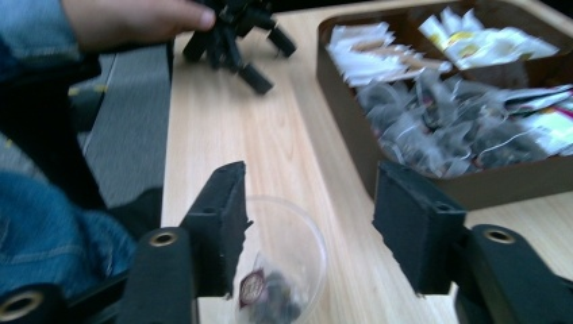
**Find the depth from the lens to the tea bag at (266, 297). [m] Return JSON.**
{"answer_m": 0.21}

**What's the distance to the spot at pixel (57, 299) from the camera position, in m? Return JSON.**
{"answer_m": 0.06}

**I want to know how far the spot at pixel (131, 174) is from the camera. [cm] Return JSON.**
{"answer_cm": 113}

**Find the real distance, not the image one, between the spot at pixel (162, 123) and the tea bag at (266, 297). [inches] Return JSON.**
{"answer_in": 49}

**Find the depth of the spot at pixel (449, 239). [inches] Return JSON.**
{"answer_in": 3}

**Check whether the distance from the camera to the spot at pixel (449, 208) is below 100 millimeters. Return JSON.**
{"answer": true}

